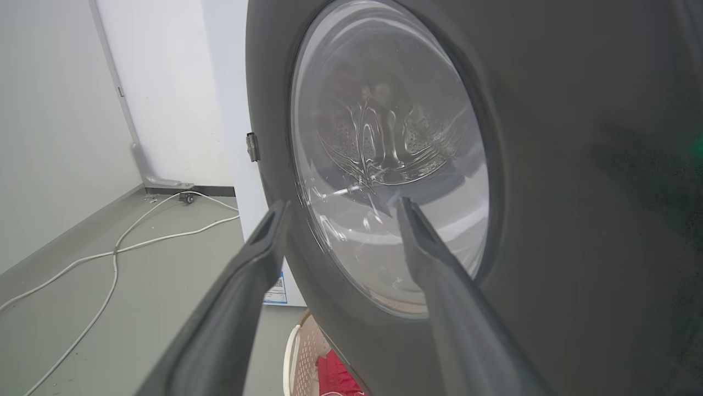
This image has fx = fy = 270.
So how far away from us is pixel (107, 188) in this picture? Use inches. Tell me briefly.
Approximately 39.1 inches.
Can you measure pixel (148, 47) to pixel (102, 250)? Use inches. Tell me briefly.
I'd say 28.5 inches.
So how far away from us is pixel (148, 47) in this picture? Use inches. Tell me briefly.
That's 36.4 inches.
Let me know the depth of pixel (228, 75). Use inches. Tell me briefly.
Approximately 16.3 inches.
Depth to pixel (102, 250), please. Use inches. Tell me briefly.
34.6 inches from the camera.
Where along the depth axis is pixel (177, 86), counting from the camera? Use inches. Tell me briefly.
It's about 38.9 inches away.
